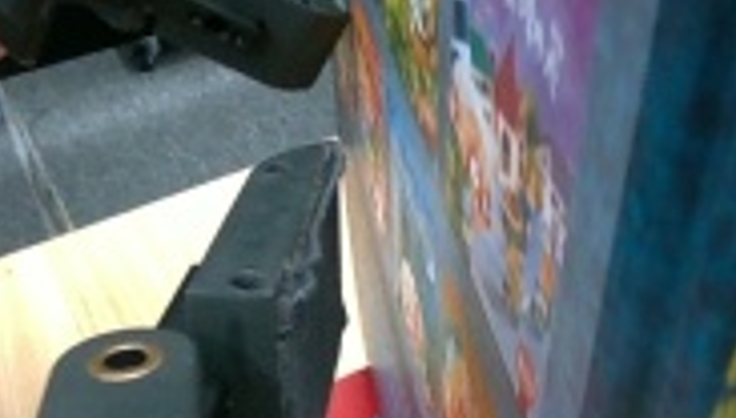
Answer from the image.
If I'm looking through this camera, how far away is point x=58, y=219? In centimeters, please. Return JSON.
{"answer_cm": 141.2}
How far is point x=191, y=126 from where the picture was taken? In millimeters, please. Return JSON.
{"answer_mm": 1570}
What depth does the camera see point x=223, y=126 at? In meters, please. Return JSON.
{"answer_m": 1.564}
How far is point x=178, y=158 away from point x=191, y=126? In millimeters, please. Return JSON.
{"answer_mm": 87}
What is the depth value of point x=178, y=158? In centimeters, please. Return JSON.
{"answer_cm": 150.8}
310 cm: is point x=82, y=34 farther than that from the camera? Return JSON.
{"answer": false}
